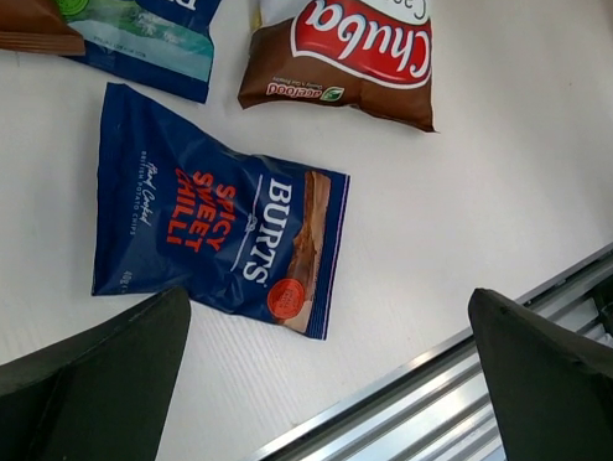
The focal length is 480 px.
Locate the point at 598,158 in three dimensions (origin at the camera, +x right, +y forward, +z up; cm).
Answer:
(33.9, 53.5, 8.4)

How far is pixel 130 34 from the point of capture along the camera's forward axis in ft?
1.12

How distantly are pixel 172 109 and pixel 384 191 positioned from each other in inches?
7.27

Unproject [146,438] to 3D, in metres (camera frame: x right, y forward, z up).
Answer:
(-0.038, 0.116, -0.049)

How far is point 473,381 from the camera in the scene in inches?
16.83

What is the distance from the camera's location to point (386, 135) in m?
0.43

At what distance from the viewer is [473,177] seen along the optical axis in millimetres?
460

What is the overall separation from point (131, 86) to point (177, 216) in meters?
0.11

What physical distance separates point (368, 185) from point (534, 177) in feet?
0.66

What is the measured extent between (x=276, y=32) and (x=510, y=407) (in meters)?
0.32

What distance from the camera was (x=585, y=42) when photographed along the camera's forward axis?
553 mm

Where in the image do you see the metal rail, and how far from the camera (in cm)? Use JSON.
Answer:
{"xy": [460, 429], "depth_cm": 41.5}

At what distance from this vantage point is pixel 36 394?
75 mm

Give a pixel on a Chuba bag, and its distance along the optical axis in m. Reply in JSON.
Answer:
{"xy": [349, 31], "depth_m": 0.357}

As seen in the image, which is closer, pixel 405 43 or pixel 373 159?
pixel 405 43

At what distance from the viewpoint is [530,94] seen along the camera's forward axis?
1.658ft

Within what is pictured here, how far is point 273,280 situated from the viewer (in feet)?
1.17

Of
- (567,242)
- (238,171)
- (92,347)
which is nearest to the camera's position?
(92,347)
